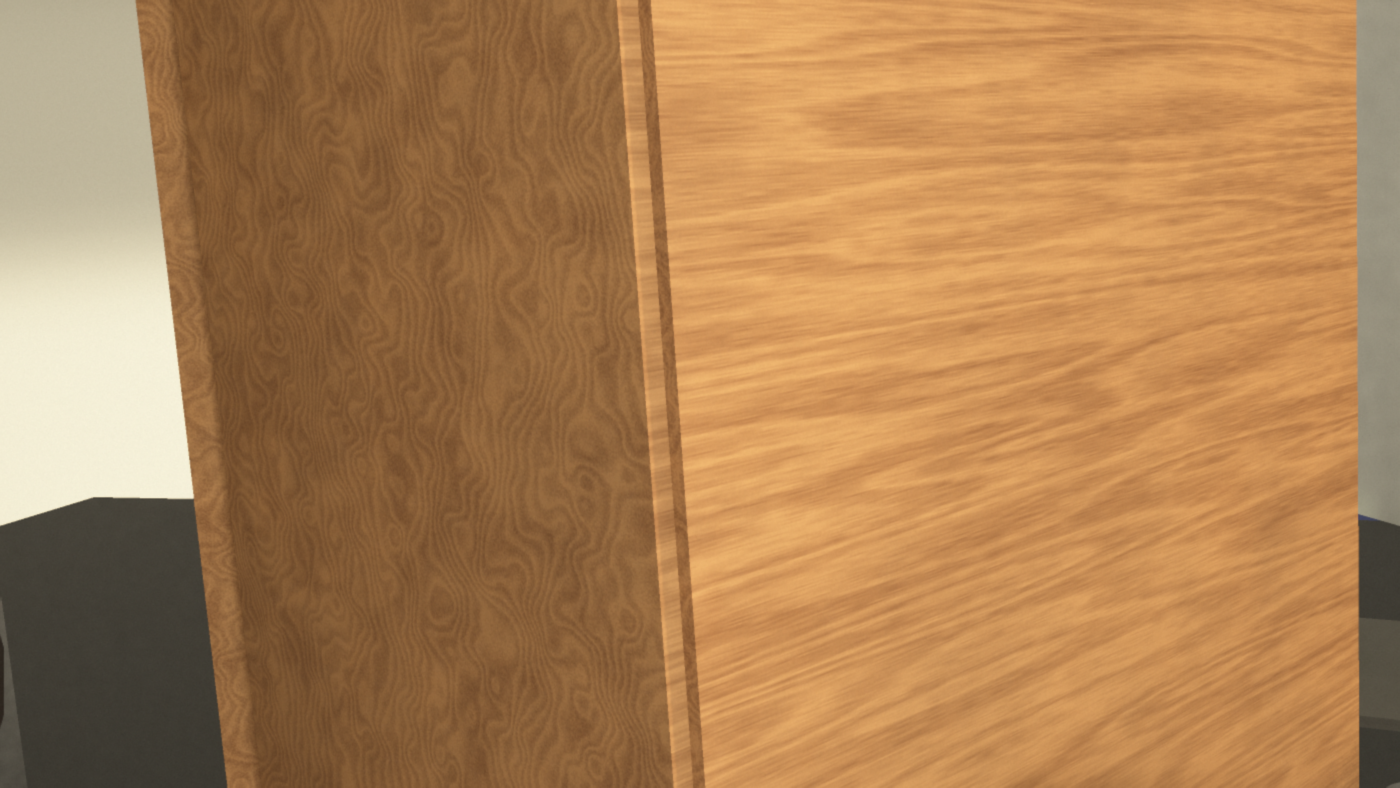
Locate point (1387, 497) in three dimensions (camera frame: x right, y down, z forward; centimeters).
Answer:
(206.9, 31.1, 455.0)

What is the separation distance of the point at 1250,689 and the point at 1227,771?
0.080ft

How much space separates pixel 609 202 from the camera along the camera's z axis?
0.900ft

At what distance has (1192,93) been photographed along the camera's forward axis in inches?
15.40

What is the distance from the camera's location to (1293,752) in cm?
45.4

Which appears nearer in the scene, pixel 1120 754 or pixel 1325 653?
pixel 1120 754

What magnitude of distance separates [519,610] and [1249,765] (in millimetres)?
238

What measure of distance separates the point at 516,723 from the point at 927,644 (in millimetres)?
90

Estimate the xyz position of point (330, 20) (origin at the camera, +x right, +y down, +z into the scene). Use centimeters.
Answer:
(-8.2, -8.3, 33.6)

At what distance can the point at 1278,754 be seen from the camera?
1.467ft

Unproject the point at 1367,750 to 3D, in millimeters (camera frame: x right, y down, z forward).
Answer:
(1279, 683, 2897)

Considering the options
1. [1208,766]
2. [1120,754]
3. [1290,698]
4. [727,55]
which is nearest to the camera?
[727,55]

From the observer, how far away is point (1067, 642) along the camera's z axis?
36.7 cm

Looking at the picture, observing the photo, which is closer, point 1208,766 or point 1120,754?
point 1120,754

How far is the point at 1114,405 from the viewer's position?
0.375 m

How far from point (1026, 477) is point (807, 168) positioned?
0.331ft

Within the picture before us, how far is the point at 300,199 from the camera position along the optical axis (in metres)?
0.358

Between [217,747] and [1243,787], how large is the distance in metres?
3.209

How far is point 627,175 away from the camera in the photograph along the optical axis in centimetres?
27.0

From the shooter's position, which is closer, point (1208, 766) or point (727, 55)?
point (727, 55)

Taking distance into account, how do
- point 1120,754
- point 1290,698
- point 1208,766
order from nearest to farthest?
point 1120,754
point 1208,766
point 1290,698

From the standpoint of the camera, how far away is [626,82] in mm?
268

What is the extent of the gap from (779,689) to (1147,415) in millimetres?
142
